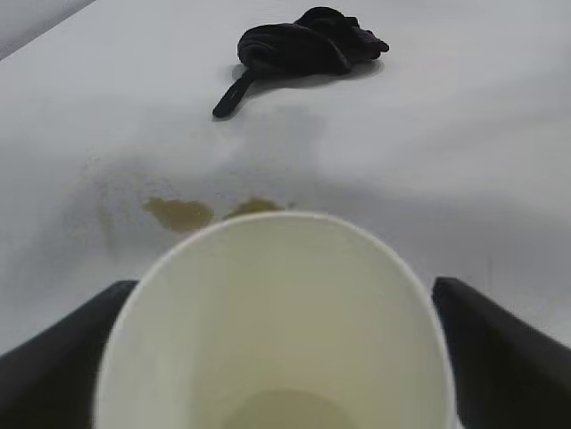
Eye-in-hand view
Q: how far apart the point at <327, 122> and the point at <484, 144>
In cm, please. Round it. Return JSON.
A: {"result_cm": 9}
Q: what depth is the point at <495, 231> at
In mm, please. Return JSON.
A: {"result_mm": 213}
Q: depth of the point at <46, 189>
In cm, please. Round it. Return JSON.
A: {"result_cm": 25}
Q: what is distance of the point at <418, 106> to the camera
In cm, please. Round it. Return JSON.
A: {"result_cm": 30}
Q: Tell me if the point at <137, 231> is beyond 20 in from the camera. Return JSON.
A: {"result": false}
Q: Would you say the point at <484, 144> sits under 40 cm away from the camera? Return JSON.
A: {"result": true}
